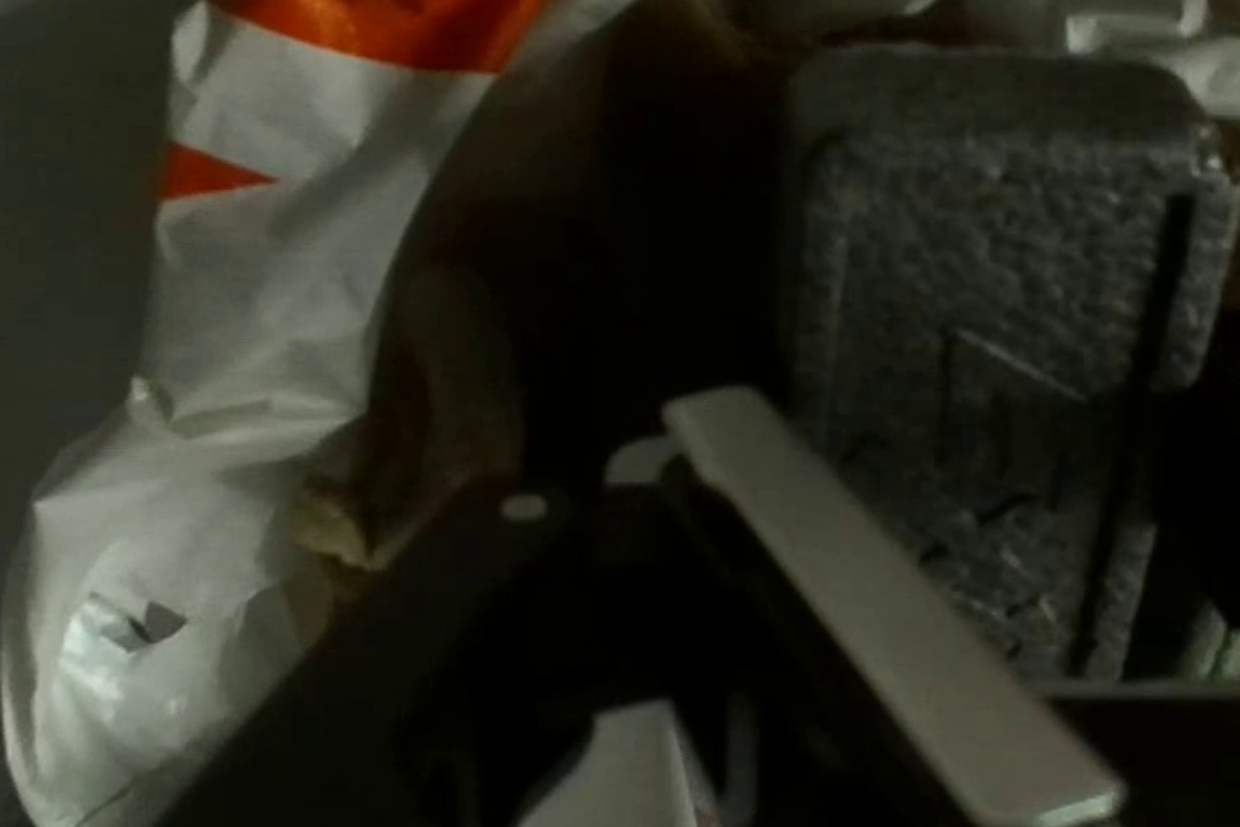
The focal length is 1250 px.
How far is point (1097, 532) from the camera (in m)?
0.150
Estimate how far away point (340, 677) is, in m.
0.091
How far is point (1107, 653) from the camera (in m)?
0.158
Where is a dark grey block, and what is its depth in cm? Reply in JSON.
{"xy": [1013, 199], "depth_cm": 13.0}
